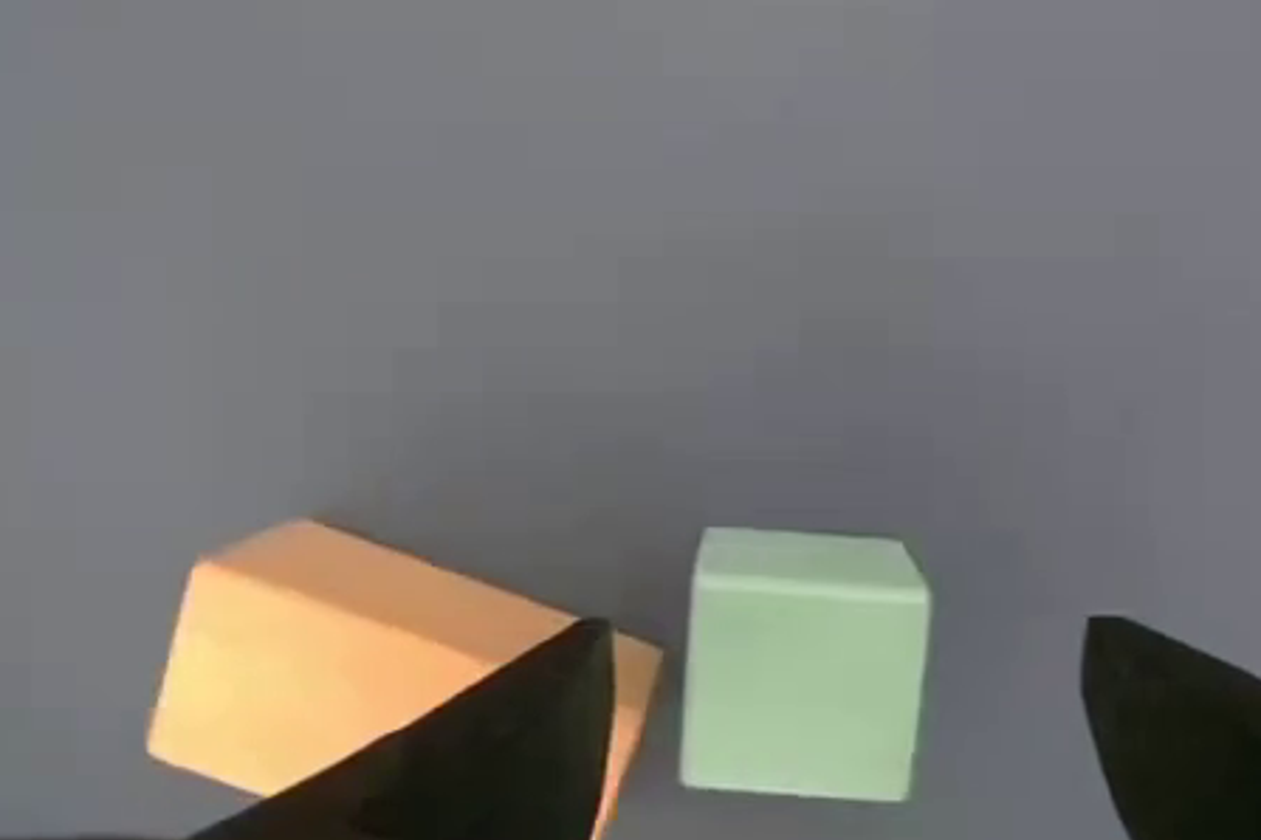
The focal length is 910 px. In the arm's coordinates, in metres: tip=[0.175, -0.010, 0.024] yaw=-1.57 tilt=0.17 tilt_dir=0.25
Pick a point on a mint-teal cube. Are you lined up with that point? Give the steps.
Mint-teal cube: pixel (808, 663)
Spot straight below the gripper: (844, 651)
Error right in the picture ≈ -0.004 m
Error up in the picture ≈ -0.002 m
Picture right, in the arm's axes = (cos(yaw), sin(yaw)) = (cos(-1.57), sin(-1.57)) = (0.001, -1.000)
Picture up, in the arm's axes = (-sin(yaw), cos(yaw)) = (1.000, 0.001)
Move = error right × picture right + error up × picture up = -0.004 × (0.001, -1.000) + (-0.002) × (1.000, 0.001) = (-0.002, 0.004) m
New position = tip + move = (0.175, -0.010) + (-0.002, 0.004) = (0.173, -0.006) m
Distance to move = √((-0.002)² + 0.004²) = 0.004 m
Lined up (within 0.02 m)? 0.004 < 0.02, so yes
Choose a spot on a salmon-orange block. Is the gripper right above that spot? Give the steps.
Salmon-orange block: pixel (362, 686)
Spot straight below the gripper: (844, 651)
Error right in the picture ≈ -0.061 m
Error up in the picture ≈ -0.008 m
Picture right, in the arm's axes = (cos(yaw), sin(yaw)) = (cos(-1.57), sin(-1.57)) = (0.001, -1.000)
Picture up, in the arm's axes = (-sin(yaw), cos(yaw)) = (1.000, 0.001)
Move = error right × picture right + error up × picture up = -0.061 × (0.001, -1.000) + (-0.008) × (1.000, 0.001) = (-0.008, 0.061) m
New position = tip + move = (0.175, -0.010) + (-0.008, 0.061) = (0.167, 0.051) m
Distance to move = √((-0.008)² + 0.061²) = 0.062 m
Lined up (within 0.02 m)? 0.062 ≥ 0.02, so no
